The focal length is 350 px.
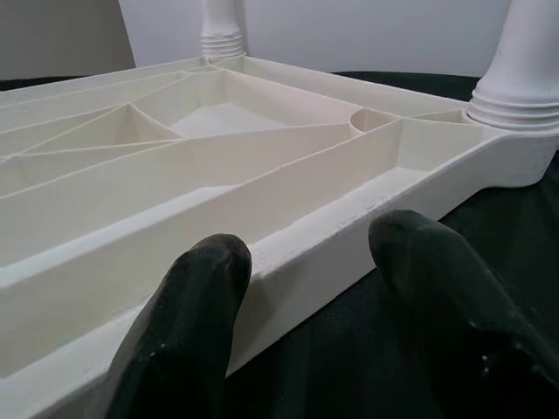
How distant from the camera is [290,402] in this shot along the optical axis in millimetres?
110

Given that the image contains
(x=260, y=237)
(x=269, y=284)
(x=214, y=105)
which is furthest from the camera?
(x=214, y=105)

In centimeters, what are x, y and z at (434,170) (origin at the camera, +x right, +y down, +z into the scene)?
(7.1, -1.6, 16.3)

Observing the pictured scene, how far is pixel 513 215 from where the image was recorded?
189 millimetres

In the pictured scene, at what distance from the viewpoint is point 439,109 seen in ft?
0.756

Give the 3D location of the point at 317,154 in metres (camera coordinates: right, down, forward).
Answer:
(0.018, -0.024, 0.172)

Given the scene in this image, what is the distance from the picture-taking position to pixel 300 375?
11.6 centimetres

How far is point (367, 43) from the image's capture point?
0.396 metres

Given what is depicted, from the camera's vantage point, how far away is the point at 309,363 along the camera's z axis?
0.119m

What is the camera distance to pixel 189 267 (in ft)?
0.241

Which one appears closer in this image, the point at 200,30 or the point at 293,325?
the point at 293,325

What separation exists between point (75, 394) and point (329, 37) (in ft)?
1.360

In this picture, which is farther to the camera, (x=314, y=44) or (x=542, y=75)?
(x=314, y=44)

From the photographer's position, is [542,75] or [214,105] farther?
[214,105]

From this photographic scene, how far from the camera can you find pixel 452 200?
0.185 meters

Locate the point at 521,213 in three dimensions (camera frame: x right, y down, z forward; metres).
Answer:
(0.130, 0.004, 0.190)

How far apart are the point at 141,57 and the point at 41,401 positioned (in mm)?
513

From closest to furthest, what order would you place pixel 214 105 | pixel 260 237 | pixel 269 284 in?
pixel 269 284 < pixel 260 237 < pixel 214 105

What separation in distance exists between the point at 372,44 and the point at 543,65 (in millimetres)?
233

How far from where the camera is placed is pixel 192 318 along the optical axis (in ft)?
0.205

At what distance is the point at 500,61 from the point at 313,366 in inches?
7.66

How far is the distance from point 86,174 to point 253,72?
29.8cm

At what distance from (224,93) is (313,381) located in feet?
1.059
